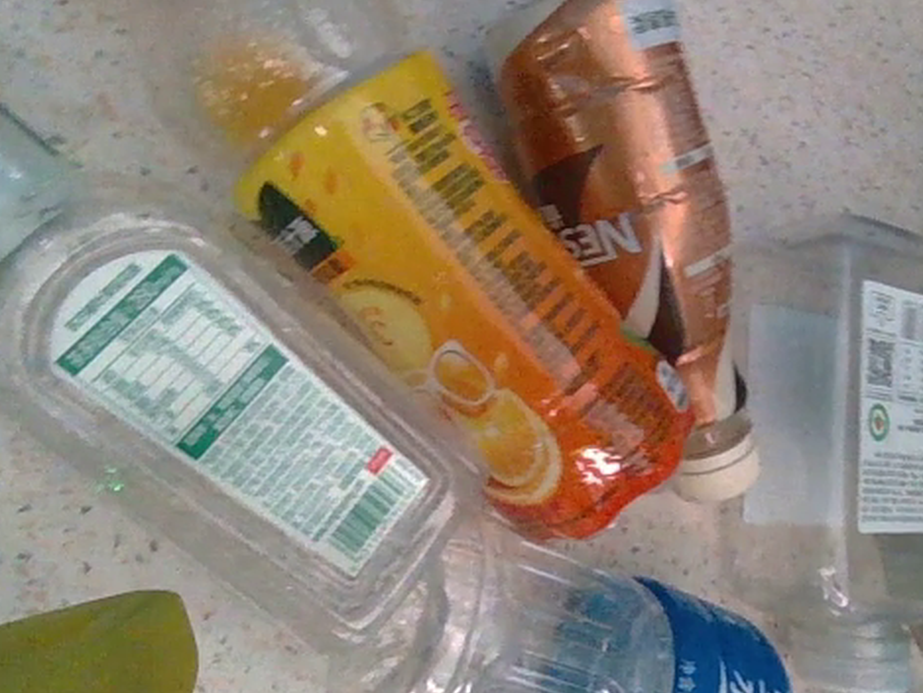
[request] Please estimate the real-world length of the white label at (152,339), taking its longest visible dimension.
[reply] about 3.0 inches
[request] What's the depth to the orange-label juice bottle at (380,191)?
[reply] about 6.8 inches
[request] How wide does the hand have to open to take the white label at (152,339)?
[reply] about 1.1 inches
